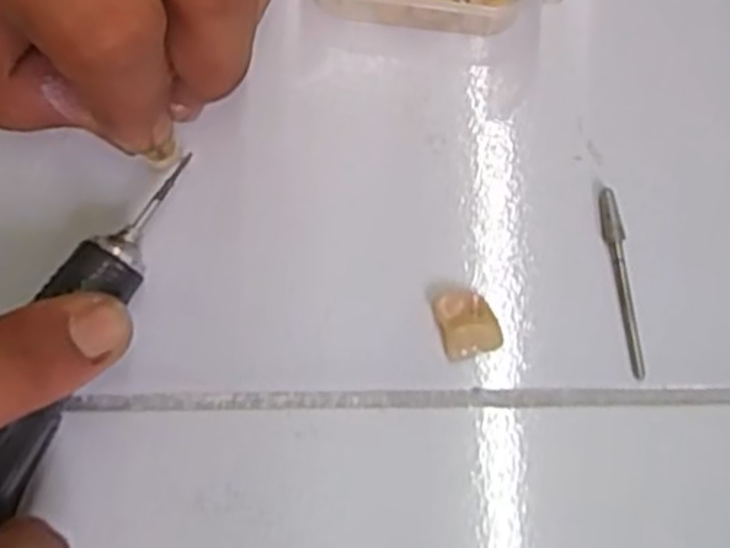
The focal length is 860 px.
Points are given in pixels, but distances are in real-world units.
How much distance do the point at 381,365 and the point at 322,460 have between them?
0.02 metres

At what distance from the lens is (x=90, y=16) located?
0.15 metres

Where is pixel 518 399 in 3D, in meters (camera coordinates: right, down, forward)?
(0.035, 0.028, 0.200)

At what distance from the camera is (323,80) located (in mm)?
212

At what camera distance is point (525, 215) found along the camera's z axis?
0.684 feet

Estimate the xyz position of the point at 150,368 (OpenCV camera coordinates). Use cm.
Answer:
(-4.8, 2.1, 20.4)

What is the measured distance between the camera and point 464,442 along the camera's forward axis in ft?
0.66

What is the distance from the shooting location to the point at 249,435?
203mm

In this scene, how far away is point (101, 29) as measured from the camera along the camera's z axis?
0.484ft

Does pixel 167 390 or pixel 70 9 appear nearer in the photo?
pixel 70 9

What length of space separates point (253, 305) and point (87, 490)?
2.07 inches

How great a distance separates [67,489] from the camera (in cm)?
20.0

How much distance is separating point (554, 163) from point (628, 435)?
65mm

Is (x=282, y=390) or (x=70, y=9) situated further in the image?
(x=282, y=390)

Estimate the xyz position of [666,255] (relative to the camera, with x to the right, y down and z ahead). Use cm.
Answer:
(7.3, -0.5, 20.5)

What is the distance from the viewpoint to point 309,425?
0.20 m

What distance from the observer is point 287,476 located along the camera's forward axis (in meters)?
0.20

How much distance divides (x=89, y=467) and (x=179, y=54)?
94mm

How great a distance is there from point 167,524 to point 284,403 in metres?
0.04

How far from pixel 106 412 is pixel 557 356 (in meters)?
0.10

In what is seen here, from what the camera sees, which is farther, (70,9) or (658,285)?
(658,285)
